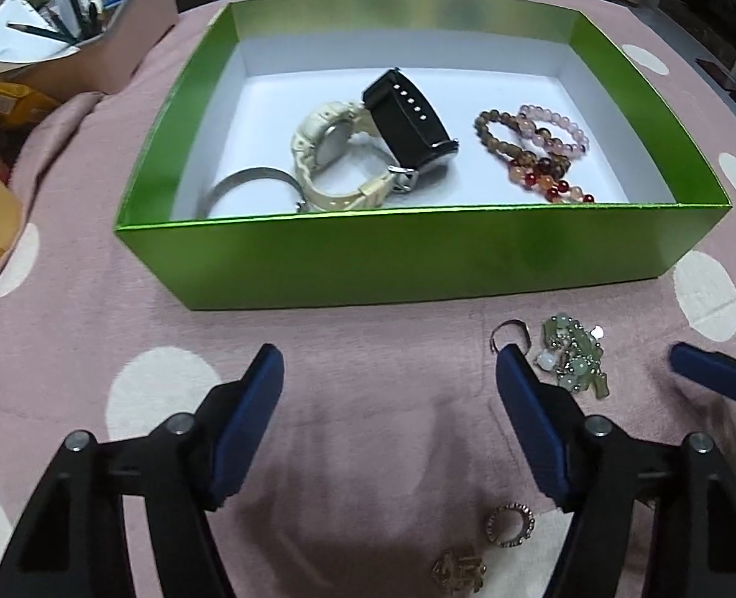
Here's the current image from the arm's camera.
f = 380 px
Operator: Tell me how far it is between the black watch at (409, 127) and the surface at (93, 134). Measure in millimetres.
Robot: 275 millimetres
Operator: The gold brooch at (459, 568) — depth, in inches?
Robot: 4.8 inches
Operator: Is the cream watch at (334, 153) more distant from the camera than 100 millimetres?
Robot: yep
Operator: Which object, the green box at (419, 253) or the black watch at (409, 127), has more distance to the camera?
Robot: the black watch
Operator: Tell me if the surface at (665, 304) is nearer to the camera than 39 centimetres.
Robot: yep
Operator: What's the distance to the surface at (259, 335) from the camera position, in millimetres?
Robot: 177 millimetres
